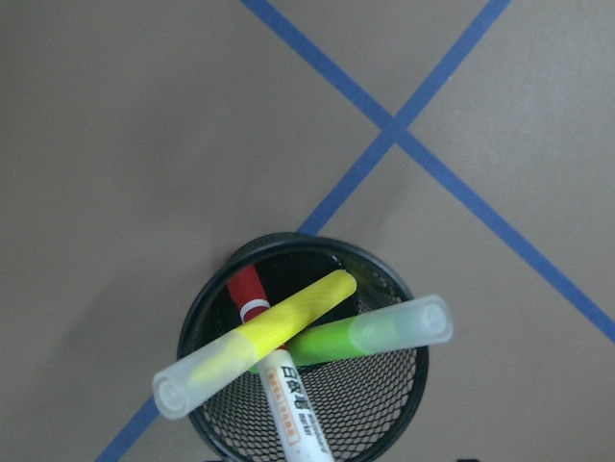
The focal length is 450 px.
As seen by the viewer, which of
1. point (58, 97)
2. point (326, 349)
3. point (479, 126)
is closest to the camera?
point (326, 349)

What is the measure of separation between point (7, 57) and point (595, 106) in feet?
1.084

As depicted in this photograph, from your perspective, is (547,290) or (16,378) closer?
(16,378)

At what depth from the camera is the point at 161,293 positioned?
0.244 meters

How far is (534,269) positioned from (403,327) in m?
0.159

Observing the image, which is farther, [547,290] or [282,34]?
[547,290]

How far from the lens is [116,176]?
23.8 centimetres

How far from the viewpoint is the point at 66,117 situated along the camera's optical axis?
0.765ft

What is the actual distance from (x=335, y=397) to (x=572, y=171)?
19.4 cm

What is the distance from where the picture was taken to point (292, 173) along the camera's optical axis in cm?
24.9

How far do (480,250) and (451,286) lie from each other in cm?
2.8

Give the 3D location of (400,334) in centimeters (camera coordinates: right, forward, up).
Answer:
(3.1, 15.0, -3.4)

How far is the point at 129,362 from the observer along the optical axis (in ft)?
0.800

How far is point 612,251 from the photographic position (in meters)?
0.274

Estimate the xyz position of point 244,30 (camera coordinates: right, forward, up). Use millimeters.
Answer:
(-34, 241, 109)

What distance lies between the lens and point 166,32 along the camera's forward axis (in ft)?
0.776

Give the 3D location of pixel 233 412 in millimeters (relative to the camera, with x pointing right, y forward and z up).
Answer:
(-30, 181, -73)

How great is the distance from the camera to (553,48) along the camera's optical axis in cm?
26.2

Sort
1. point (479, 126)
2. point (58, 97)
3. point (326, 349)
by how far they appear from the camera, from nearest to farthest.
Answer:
point (326, 349), point (58, 97), point (479, 126)

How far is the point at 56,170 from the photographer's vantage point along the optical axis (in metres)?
0.234

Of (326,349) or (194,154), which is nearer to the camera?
(326,349)

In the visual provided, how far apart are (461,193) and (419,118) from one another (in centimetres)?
5.0

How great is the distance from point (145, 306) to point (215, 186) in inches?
2.99
